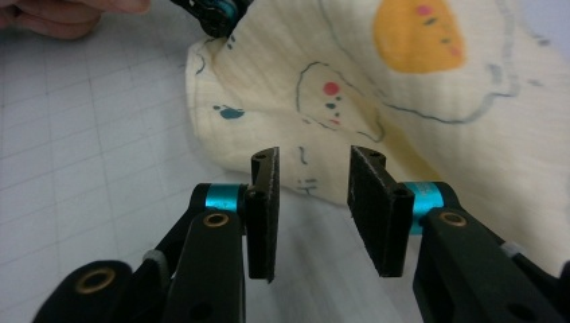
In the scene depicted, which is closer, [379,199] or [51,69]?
[379,199]

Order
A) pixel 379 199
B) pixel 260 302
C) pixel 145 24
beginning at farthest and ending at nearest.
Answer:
pixel 145 24 > pixel 260 302 > pixel 379 199

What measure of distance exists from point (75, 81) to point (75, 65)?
0.050ft

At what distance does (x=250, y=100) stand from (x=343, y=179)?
71 millimetres

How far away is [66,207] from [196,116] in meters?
0.074

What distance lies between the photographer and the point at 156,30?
201 millimetres

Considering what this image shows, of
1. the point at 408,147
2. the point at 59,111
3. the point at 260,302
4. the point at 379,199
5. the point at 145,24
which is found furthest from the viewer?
the point at 145,24

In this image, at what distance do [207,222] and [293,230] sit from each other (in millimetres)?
71

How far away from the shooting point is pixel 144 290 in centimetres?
5.4

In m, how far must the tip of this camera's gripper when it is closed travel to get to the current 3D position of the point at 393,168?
0.042

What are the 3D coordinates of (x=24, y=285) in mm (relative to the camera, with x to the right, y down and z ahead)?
(-107, 51, 119)

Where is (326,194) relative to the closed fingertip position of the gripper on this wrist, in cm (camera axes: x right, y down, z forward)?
(1.0, 0.9, 2.2)

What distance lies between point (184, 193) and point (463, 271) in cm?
11.9

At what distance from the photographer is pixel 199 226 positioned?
0.062 metres

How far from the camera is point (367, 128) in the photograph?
14.8cm

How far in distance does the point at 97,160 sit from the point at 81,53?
9.1 cm

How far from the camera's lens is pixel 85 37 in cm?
19.9

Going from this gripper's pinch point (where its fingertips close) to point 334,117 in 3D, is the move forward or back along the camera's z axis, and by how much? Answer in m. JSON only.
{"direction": "forward", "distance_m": 0.042}

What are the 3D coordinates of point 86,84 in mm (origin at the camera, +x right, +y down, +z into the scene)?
(-120, -47, 177)

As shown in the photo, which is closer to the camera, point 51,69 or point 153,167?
point 153,167

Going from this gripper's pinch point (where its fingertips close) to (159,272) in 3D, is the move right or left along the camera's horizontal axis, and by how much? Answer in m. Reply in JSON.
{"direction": "left", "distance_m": 0.034}

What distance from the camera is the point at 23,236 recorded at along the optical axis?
0.130m

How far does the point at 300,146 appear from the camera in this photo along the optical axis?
0.118 meters

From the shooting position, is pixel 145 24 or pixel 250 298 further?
pixel 145 24

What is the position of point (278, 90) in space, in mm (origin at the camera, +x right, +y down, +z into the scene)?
(-3, -39, 162)

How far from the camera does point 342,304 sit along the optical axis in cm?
11.4

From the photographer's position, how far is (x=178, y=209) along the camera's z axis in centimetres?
13.5
